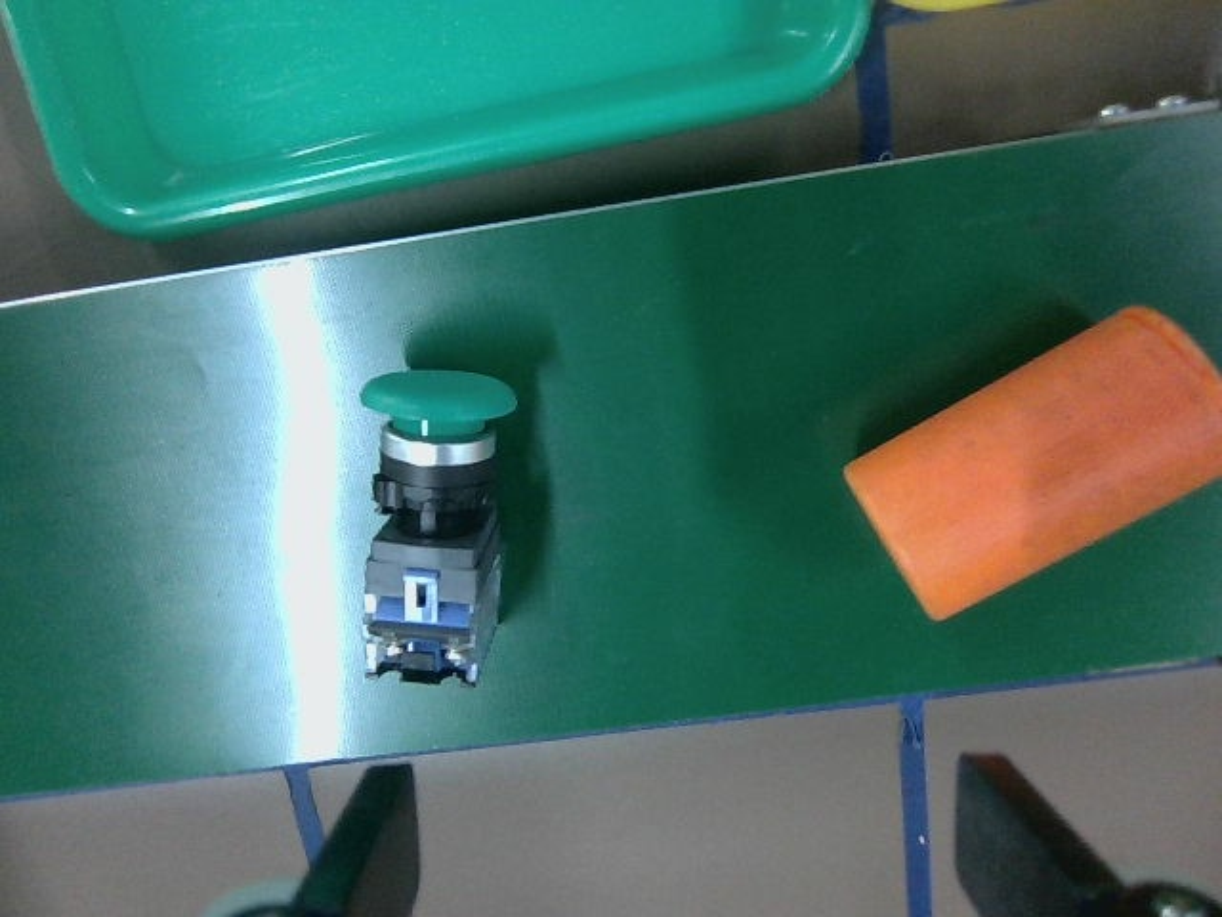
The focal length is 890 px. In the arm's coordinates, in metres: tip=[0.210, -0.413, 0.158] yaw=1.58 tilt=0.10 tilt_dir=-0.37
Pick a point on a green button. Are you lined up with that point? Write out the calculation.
Green button: at (430, 402)
Going straight down, the gripper lands at: (669, 589)
Gap right in the picture ~ -0.057 m
Gap up in the picture ~ 0.061 m
Picture right, in the arm's axes = (cos(yaw), sin(yaw)) = (cos(1.58), sin(1.58)) = (-0.009, 1.000)
Picture up, in the arm's axes = (-sin(yaw), cos(yaw)) = (-1.000, -0.009)
Move = gap right * picture right + gap up * picture up = -0.057 * (-0.009, 1.000) + 0.061 * (-1.000, -0.009) = (-0.060, -0.058) m
Goal = tip + move = (0.210, -0.413) + (-0.060, -0.058) = (0.150, -0.471) m
Length of the move = sqrt((-0.060)**2 + (-0.058)**2) = 0.083 m
Lined up (within 0.02 m)? 0.083 >= 0.02, so no
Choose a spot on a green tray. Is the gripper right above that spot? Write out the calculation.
Green tray: at (193, 115)
Going straight down, the gripper lands at: (669, 589)
Gap right in the picture ~ -0.151 m
Gap up in the picture ~ 0.142 m
Picture right, in the arm's axes = (cos(yaw), sin(yaw)) = (cos(1.58), sin(1.58)) = (-0.009, 1.000)
Picture up, in the arm's axes = (-sin(yaw), cos(yaw)) = (-1.000, -0.009)
Move = gap right * picture right + gap up * picture up = -0.151 * (-0.009, 1.000) + 0.142 * (-1.000, -0.009) = (-0.141, -0.152) m
Goal = tip + move = (0.210, -0.413) + (-0.141, -0.152) = (0.069, -0.565) m
Length of the move = sqrt((-0.141)**2 + (-0.152)**2) = 0.207 m
Lined up (within 0.02 m)? 0.207 >= 0.02, so no
